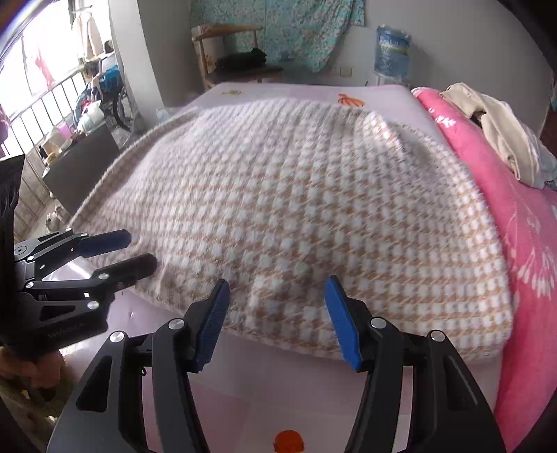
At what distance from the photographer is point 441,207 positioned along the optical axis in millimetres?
144

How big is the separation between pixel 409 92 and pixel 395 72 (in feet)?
3.477

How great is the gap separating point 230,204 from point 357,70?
173.6 centimetres

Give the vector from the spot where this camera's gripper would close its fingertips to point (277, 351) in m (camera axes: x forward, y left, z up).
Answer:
(0.006, 0.001, -0.047)

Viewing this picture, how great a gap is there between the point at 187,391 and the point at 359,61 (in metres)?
1.835

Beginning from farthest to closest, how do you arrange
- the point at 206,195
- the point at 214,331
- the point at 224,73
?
the point at 224,73 > the point at 206,195 > the point at 214,331

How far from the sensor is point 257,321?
120mm

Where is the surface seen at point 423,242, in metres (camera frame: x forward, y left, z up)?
(0.132, -0.107, -0.008)

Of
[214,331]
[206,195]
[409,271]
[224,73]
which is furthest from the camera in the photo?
[224,73]

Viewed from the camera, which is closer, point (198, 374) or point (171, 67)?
point (198, 374)

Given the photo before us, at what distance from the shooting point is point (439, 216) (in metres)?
0.140

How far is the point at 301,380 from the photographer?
4.79 inches

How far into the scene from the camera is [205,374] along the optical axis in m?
0.127

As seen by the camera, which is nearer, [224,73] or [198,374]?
[198,374]

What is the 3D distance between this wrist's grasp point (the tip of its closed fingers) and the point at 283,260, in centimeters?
1.9

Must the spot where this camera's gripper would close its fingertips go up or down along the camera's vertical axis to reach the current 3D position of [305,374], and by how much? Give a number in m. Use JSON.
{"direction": "down", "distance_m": 0.061}

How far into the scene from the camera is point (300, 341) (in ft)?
0.377

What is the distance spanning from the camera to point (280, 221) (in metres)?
0.140

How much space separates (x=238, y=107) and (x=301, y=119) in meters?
0.108

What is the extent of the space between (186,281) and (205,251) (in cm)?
2.5

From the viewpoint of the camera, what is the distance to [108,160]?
3.336 feet

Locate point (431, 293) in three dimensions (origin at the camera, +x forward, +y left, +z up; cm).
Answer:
(11.6, -10.5, -4.2)

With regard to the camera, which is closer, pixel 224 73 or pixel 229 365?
pixel 229 365

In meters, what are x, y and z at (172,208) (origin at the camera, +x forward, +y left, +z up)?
(0.165, 0.088, 0.019)

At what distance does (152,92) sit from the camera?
110.4 centimetres

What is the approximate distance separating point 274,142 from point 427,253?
0.503ft

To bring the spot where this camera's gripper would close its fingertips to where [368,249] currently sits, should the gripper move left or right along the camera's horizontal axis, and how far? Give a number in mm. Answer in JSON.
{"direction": "right", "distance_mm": 58}
